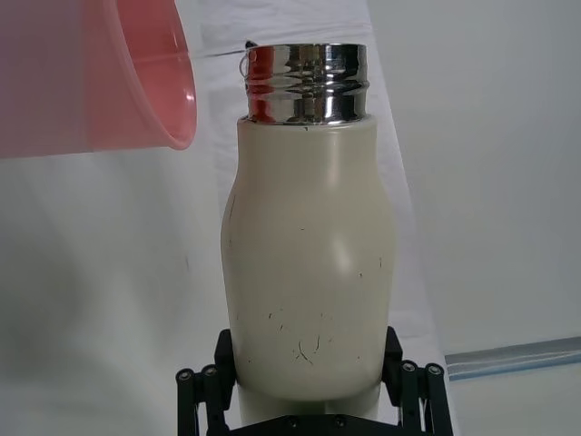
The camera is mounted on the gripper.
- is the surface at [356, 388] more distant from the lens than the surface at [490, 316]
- No
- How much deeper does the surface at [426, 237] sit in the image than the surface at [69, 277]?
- ~54.3 centimeters
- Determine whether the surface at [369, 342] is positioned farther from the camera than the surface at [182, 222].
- No
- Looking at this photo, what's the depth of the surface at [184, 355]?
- ~31.1 centimeters
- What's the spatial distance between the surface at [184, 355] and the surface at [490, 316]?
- ~65.1 centimeters
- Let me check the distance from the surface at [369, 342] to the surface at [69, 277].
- ~14.8 centimeters
